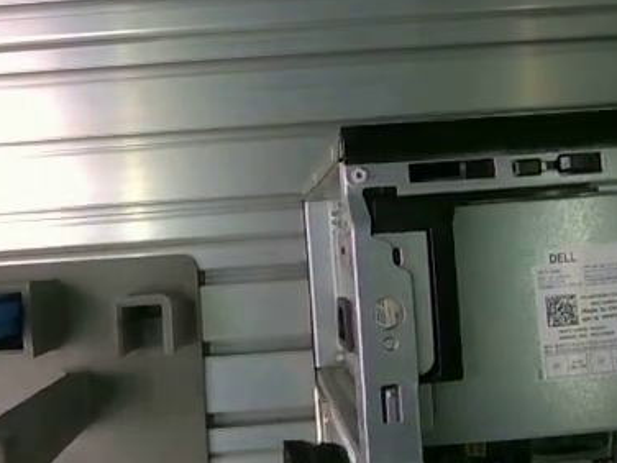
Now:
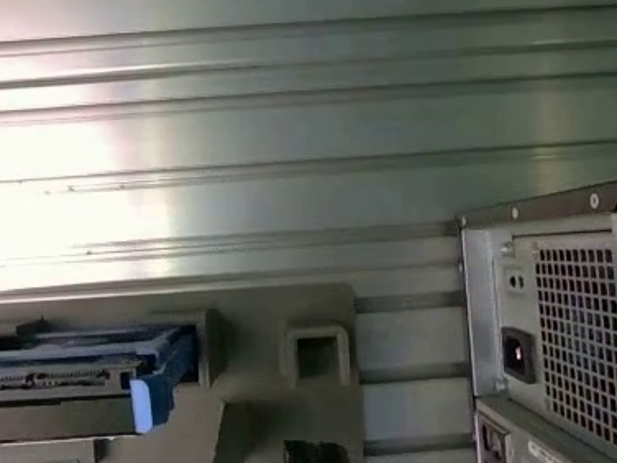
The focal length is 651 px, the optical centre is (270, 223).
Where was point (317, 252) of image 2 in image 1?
[163, 224]
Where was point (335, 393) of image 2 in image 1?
[172, 364]
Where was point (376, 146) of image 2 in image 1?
[223, 119]
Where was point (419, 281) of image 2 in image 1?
[265, 253]
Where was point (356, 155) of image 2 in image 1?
[204, 127]
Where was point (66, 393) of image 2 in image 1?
out of view
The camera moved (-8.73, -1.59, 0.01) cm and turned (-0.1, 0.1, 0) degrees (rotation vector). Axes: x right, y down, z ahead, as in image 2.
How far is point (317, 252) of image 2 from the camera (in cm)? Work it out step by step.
In image 1: (163, 224)
Lens distortion: small
Corrected for the turn = (163, 224) rotated by (0.1, -0.1, 0) degrees = (162, 223)
Shift in x = 162 − 317 = -155 px
Pixels from centre = 162 − 270 = -108 px
Depth = (focal length × move right − pixels from centre × move ahead) / shift = (651 × (-8.73) − (-108) × 0.01) / (-155) = (-5683.23 − (-1.08)) / (-155) = -5682.15 / (-155) = 36.7 cm
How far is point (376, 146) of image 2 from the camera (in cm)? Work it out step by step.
In image 1: (223, 119)
Lens distortion: small
Corrected for the turn = (223, 119) rotated by (0.1, -0.1, 0) degrees = (222, 118)
Shift in x = 222 − 376 = -154 px
Pixels from centre = 222 − 270 = -48 px
Depth = (focal length × move right − pixels from centre × move ahead) / shift = (651 × (-8.73) − (-48) × 0.01) / (-154) = (-5683.23 − (-0.48)) / (-154) = -5682.75 / (-154) = 36.9 cm
